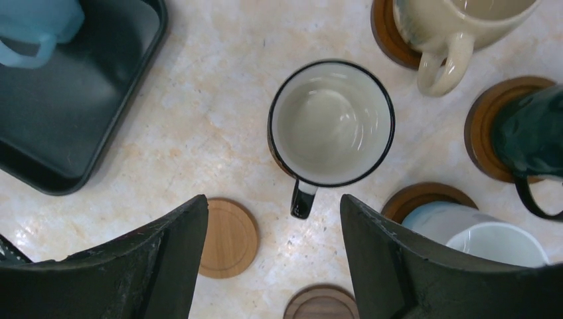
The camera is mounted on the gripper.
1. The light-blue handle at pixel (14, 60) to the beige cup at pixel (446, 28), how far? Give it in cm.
33.0 centimetres.
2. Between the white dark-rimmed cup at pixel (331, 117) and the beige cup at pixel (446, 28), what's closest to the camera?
The beige cup.
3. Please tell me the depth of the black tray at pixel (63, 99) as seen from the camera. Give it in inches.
12.2 inches.
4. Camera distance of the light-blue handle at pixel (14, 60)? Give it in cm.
22.1 centimetres.
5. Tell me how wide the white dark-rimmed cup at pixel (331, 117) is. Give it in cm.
8.9 centimetres.
